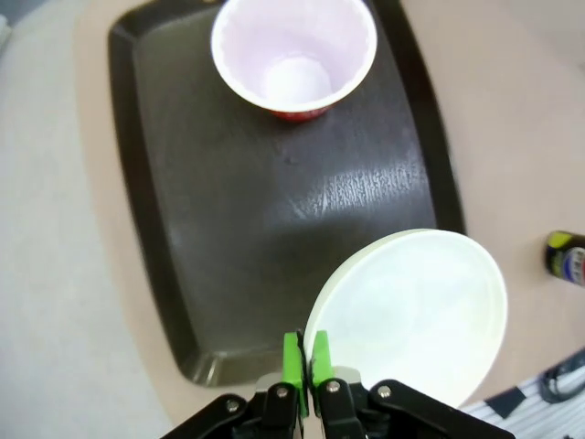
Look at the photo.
The distance between the camera and the surface at (373, 151) comes out to twenty-eight centimetres.
In camera coordinates, the surface at (511, 165) has a depth of twenty-eight centimetres.
Measured from the camera, the surface at (458, 195) is twenty-six centimetres away.
Looking through the camera, the surface at (464, 278) is about fourteen centimetres away.
The distance from the camera to the surface at (276, 242) is thirty centimetres.
The actual distance between the surface at (99, 19) and the surface at (373, 151) is close to thirty-four centimetres.
The distance between the lens and the surface at (244, 195) is twenty-nine centimetres.
The distance from the camera to the surface at (99, 19) is twenty-nine centimetres.
